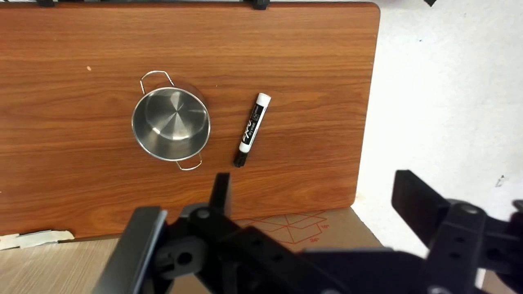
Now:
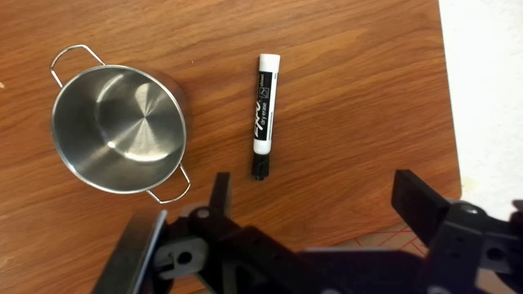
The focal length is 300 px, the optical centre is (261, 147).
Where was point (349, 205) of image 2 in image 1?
[287, 194]
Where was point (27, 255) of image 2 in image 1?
[69, 179]
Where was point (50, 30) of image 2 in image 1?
[132, 43]
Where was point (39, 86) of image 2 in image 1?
[113, 76]
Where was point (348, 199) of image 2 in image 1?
[287, 190]
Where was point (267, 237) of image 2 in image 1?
on the gripper
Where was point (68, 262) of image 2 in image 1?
[96, 190]
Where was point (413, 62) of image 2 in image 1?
[346, 119]
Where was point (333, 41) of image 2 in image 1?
[304, 96]
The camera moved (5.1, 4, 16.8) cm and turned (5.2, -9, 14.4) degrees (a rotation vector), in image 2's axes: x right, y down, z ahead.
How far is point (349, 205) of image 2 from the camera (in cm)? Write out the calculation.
In image 1: (287, 194)
Lens distortion: small
Without the rotation = (287, 194) rotated by (-5.2, 9, -14.4) degrees = (351, 210)
Parallax in y = 210 − 205 = 5 px, too small to triangulate
Depth by eye ≈ 33.1 cm
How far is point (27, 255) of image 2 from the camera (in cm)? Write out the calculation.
In image 1: (69, 179)
Lens distortion: small
Without the rotation = (69, 179) rotated by (-5.2, 9, -14.4) degrees = (142, 242)
Parallax in x = 142 − 27 = 115 px
Pixels from centre = 142 − 261 = -119 px
Depth = (focal length × move right − pixels from centre × move ahead) ÷ parallax = (300 × 5.1 − (-119) × 16.8) ÷ 115 = (1530 − (-1999.2)) ÷ 115 = 3529.2 ÷ 115 = 30.7 cm
